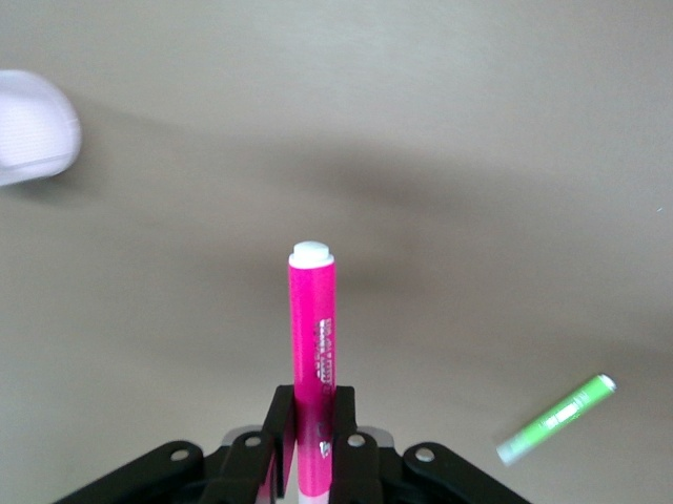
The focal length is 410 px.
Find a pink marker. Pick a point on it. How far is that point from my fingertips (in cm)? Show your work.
Where the fingertips would meet: pixel (314, 410), depth ≈ 16.4 cm
Pink marker: pixel (311, 268), depth ≈ 12.6 cm
Ahead = object depth - fingertip depth = 12.6 - 16.4 = -3.8 cm
Right of the fingertips ≈ 0.2 cm
Down from the fingertips ≈ -5.9 cm
Total distance = √(ahead² + right² + down²) = √((-3.8)² + 0.2² + (-5.9)²) = 7.0 cm
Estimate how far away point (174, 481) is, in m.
0.102
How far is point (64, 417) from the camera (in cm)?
45.4
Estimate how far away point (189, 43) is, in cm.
29.5
